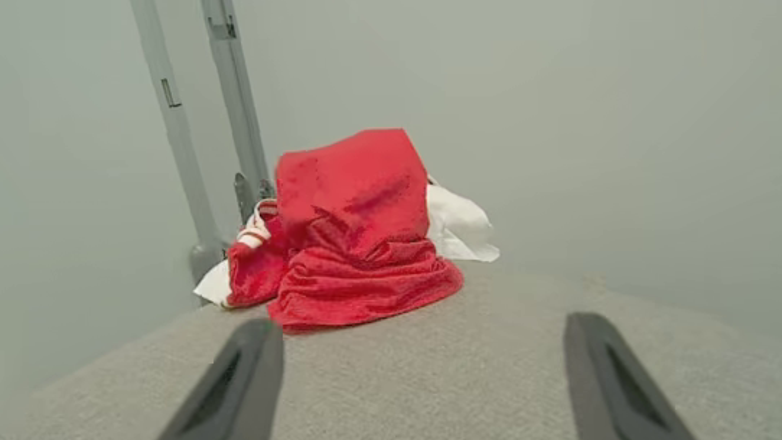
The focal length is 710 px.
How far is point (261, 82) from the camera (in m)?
1.141
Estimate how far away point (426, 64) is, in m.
0.882
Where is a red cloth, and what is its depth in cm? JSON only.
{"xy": [331, 256], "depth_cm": 46.8}
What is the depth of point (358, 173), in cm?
48.4
